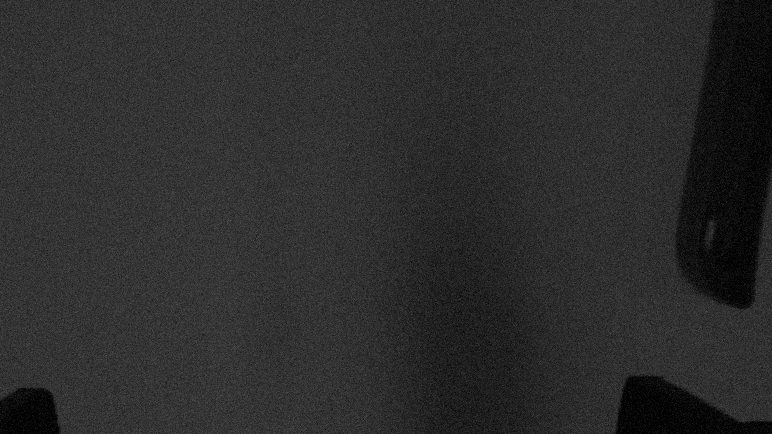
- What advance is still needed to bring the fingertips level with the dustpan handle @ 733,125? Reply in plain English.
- Roughly 230 mm.
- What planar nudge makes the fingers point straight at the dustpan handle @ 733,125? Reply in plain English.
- The move is 194 mm to the right and 9 mm up.
